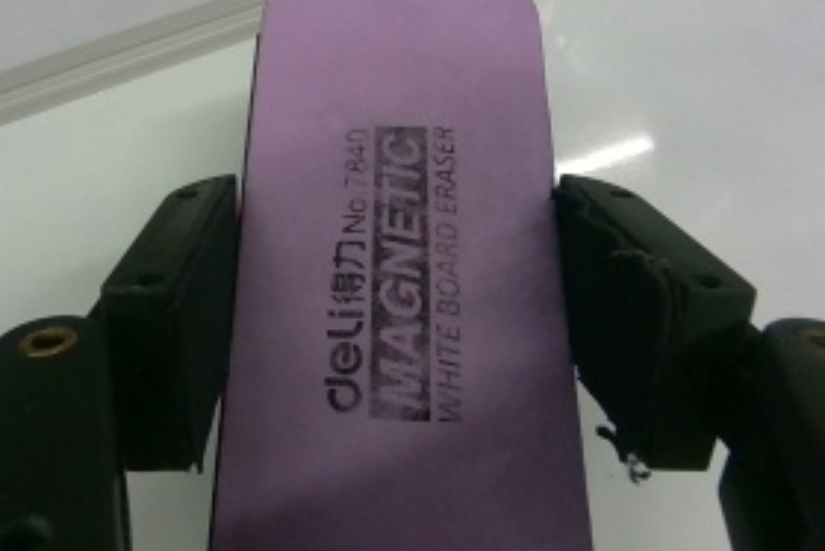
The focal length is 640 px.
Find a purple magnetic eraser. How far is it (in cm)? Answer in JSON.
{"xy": [402, 455], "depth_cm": 7.9}
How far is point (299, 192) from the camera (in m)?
0.09
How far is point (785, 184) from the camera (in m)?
0.16
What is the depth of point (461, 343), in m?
0.08
